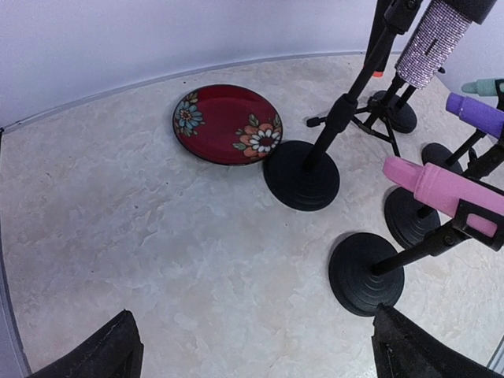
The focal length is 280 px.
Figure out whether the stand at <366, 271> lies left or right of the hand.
right

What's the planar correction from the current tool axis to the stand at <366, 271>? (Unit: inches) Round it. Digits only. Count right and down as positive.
(6, 6)

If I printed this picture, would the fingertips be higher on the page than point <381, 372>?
yes

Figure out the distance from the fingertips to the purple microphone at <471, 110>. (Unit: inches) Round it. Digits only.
12

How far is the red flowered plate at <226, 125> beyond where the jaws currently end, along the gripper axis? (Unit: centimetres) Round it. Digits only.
34

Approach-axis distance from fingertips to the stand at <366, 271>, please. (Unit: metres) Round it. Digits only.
0.17

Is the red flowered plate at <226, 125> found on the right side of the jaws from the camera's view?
no

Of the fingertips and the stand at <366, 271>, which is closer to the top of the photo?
the stand at <366, 271>

